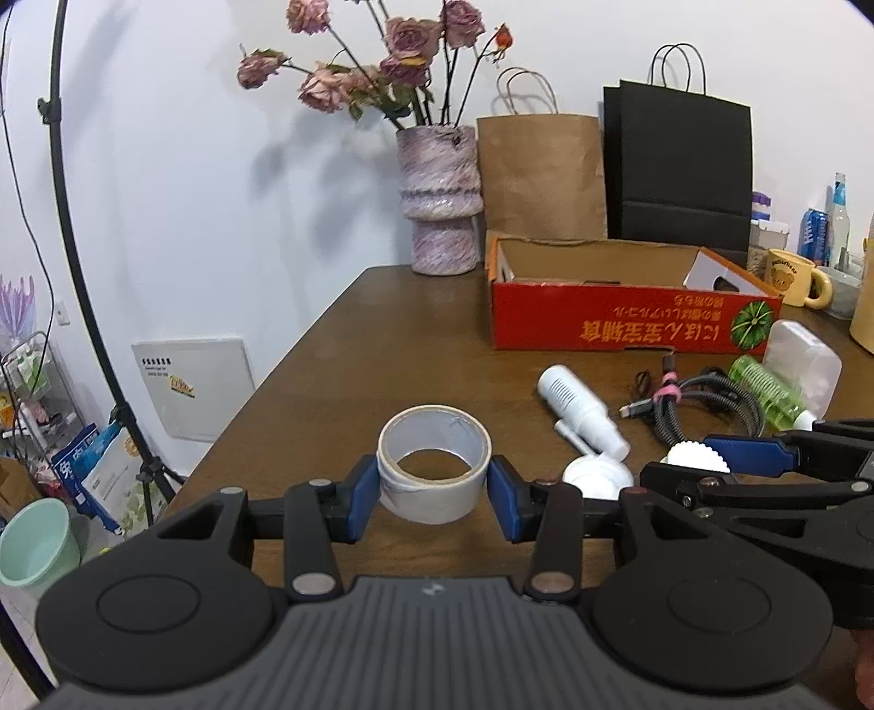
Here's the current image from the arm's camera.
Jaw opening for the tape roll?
4.1 cm.
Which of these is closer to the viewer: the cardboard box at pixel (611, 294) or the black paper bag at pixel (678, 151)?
The cardboard box.
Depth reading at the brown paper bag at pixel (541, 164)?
58.4 cm.
